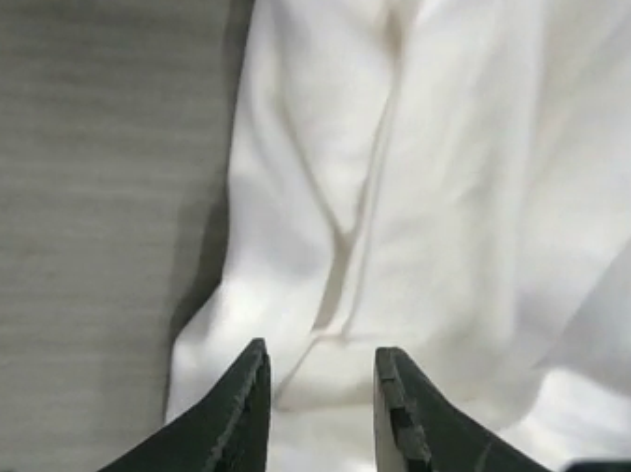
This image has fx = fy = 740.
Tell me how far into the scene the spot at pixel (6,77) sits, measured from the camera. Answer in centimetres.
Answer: 18.6 centimetres from the camera.
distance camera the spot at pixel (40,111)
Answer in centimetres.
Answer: 19.2 centimetres, roughly.
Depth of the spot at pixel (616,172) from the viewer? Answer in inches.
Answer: That's 8.4 inches.
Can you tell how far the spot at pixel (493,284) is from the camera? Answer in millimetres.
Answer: It's 219 millimetres away.
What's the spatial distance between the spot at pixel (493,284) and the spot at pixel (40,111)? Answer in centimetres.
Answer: Straight line: 13.6 centimetres.
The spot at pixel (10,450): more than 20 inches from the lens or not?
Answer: No.
